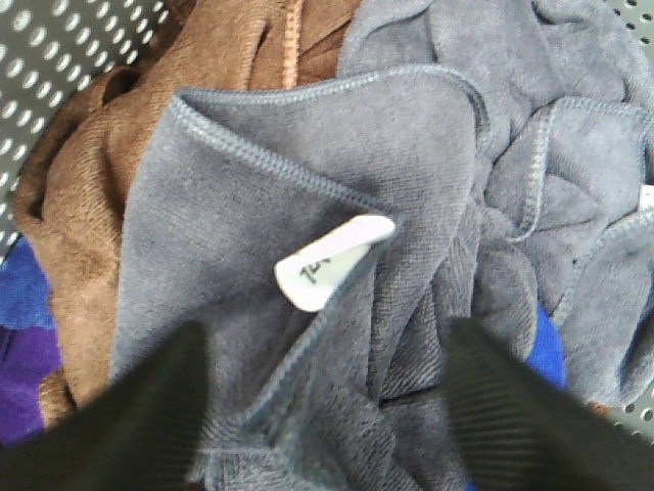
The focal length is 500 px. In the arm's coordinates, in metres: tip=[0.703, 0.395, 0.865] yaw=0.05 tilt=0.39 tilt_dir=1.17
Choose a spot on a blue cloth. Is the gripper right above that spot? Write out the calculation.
Blue cloth: at (24, 281)
Where the gripper would land: (306, 329)
Error right in the image ≈ -0.098 m
Error up in the image ≈ 0.006 m
Image right, in the arm's axes = (cos(yaw), sin(yaw)) = (cos(0.05), sin(0.05)) = (0.999, 0.050)
Image up, in the arm's axes = (-sin(yaw), cos(yaw)) = (-0.050, 0.999)
Move = error right * image right + error up * image up = -0.098 * (0.999, 0.050) + 0.006 * (-0.050, 0.999) = (-0.098, 0.001) m
Goal = tip + move = (0.703, 0.395) + (-0.098, 0.001) = (0.605, 0.396) m
Distance to move = sqrt((-0.098)^2 + 0.001^2) = 0.098 m
Lined up (within 0.02 m)? 0.098 >= 0.02, so no
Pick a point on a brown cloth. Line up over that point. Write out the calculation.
Brown cloth: at (237, 45)
Where the gripper would land: (306, 329)
Error right in the image ≈ -0.021 m
Error up in the image ≈ 0.090 m
Image right, in the arm's axes = (cos(yaw), sin(yaw)) = (cos(0.05), sin(0.05)) = (0.999, 0.050)
Image up, in the arm's axes = (-sin(yaw), cos(yaw)) = (-0.050, 0.999)
Move = error right * image right + error up * image up = -0.021 * (0.999, 0.050) + 0.090 * (-0.050, 0.999) = (-0.025, 0.089) m
Goal = tip + move = (0.703, 0.395) + (-0.025, 0.089) = (0.678, 0.484) m
Distance to move = sqrt((-0.025)^2 + 0.089^2) = 0.092 m
Lined up to begin with (within 0.02 m)? 0.092 >= 0.02, so no
